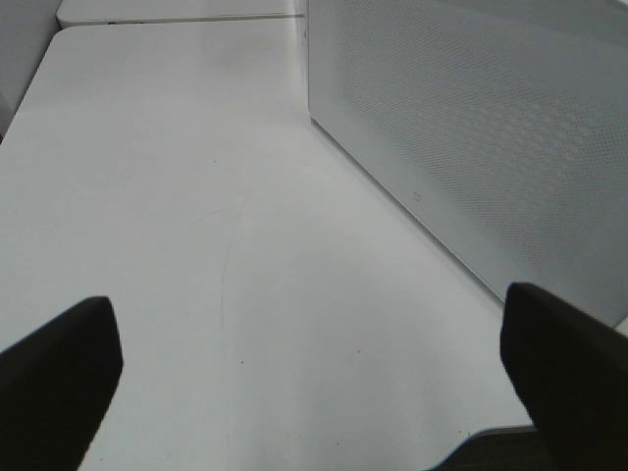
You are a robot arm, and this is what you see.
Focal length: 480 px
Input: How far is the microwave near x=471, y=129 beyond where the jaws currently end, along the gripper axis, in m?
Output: 0.234
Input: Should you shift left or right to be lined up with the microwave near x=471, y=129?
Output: right
